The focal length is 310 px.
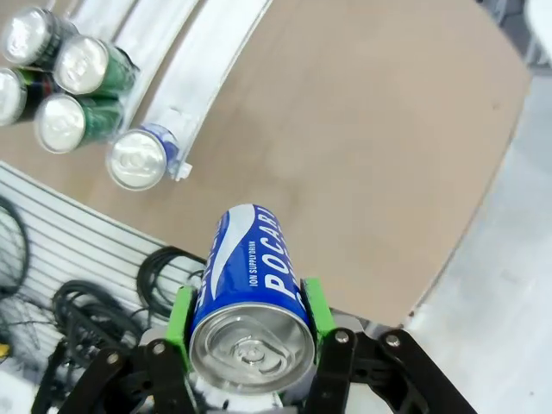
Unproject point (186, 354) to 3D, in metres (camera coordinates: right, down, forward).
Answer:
(-0.032, 0.049, 0.100)

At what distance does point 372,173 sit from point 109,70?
1.184 ft

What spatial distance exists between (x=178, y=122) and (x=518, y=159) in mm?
1870

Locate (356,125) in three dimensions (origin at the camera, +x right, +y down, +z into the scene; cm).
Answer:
(11.0, -12.4, 40.8)

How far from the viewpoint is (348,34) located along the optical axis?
1.190 ft

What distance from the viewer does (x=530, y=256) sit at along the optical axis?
1166 mm

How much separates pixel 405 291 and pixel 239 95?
1.426 feet

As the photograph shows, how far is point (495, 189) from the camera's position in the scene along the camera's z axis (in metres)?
1.518

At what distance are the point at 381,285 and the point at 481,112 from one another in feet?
1.164

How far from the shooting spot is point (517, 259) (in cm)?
123.4

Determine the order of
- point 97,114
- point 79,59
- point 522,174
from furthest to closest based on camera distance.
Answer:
1. point 522,174
2. point 97,114
3. point 79,59

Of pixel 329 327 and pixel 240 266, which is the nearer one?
pixel 329 327

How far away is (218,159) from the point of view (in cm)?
38.8

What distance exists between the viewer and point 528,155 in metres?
1.343

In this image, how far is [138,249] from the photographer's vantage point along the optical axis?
550mm

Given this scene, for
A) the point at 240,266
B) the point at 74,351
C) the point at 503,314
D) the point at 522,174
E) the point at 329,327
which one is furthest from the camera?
the point at 522,174

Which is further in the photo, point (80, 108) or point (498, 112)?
point (498, 112)

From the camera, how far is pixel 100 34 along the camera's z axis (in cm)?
29.2

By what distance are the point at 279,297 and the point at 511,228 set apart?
1.756 meters

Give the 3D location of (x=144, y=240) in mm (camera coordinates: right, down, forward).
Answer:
(-247, 47, 547)

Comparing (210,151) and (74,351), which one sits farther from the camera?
(74,351)

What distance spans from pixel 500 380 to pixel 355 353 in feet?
4.598

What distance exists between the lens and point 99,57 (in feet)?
0.655
